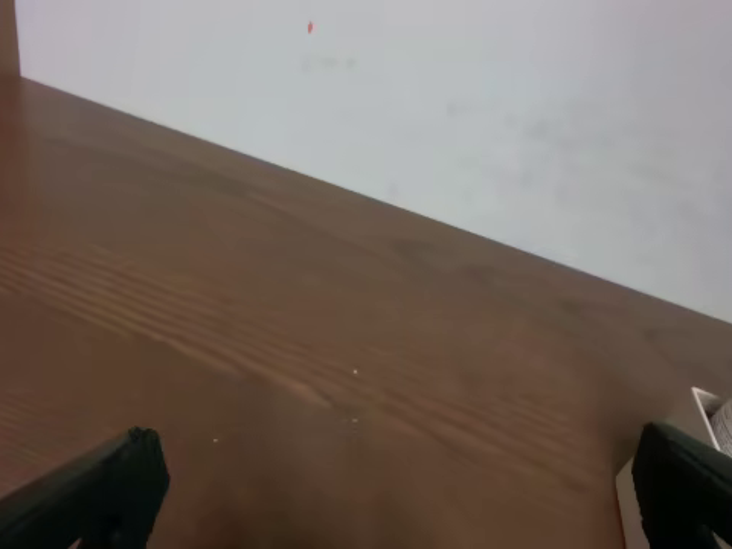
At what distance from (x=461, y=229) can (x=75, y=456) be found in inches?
18.88

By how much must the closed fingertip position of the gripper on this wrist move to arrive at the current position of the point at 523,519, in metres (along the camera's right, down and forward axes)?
(0.092, 0.114, 0.198)

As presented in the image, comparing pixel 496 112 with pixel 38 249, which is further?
pixel 496 112

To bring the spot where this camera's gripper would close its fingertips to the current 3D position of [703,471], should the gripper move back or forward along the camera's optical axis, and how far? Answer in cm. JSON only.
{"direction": "back", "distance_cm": 2.3}

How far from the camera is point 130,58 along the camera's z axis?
60.8cm

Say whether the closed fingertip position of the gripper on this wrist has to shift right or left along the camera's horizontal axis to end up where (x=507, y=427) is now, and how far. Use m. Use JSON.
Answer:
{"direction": "right", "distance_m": 0.099}

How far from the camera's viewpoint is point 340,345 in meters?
0.382

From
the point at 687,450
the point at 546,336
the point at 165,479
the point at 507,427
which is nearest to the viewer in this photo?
the point at 687,450

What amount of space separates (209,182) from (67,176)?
0.432 feet

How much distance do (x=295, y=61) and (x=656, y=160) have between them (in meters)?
0.424

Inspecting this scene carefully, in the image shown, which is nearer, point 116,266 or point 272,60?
point 116,266

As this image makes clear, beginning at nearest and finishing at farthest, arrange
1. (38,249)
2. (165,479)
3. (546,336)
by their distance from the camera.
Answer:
(165,479)
(38,249)
(546,336)

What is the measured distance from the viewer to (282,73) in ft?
1.903

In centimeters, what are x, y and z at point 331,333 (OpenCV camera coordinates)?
(-2.6, 4.6, 39.1)

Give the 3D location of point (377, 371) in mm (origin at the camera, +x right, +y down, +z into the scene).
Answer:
(9, 72, 369)

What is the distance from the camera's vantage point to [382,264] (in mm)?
499

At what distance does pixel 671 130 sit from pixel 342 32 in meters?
0.375

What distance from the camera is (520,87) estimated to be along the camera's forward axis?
53.2cm

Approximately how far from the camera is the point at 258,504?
261 millimetres

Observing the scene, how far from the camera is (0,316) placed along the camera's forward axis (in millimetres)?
321

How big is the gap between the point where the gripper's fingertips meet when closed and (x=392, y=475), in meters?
0.220

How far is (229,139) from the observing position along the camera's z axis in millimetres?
632

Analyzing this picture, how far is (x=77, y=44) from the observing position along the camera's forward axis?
613mm

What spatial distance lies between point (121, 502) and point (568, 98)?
56.4cm

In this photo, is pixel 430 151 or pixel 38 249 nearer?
pixel 38 249

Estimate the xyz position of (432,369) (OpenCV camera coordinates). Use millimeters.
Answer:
(52, 74, 385)

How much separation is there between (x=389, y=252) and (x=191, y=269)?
8.00 inches
